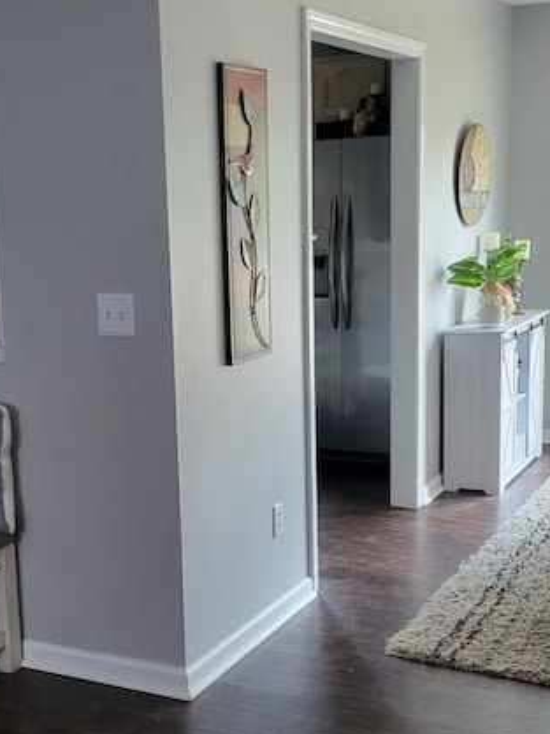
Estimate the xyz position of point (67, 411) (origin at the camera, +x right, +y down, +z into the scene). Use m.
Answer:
(-0.62, 0.13, 3.42)

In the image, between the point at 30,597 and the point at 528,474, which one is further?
the point at 528,474

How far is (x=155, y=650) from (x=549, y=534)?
2.09 m

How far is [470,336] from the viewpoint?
5.55m

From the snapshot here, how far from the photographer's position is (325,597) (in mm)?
4203

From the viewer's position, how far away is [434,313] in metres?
5.53

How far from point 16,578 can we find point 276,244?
1374 mm

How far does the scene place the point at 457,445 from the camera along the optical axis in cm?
566

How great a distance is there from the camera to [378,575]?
4.46 meters

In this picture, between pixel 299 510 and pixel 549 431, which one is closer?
pixel 299 510

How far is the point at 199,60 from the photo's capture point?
10.9ft

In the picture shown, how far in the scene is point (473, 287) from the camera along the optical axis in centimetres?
576

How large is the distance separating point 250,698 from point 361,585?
3.49ft

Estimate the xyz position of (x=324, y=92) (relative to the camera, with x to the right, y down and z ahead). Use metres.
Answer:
(0.24, -1.38, 5.96)

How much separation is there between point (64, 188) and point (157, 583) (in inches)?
46.4

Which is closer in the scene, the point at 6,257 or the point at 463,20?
the point at 6,257

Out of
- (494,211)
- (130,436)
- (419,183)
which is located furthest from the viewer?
(494,211)

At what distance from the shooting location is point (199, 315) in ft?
11.0

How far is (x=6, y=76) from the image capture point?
3349 mm

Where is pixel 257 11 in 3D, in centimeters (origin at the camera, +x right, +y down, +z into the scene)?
(-6, -109, 365)

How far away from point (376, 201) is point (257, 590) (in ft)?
8.39

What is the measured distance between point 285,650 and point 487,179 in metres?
3.35

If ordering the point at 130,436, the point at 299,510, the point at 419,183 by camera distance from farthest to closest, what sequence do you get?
the point at 419,183
the point at 299,510
the point at 130,436
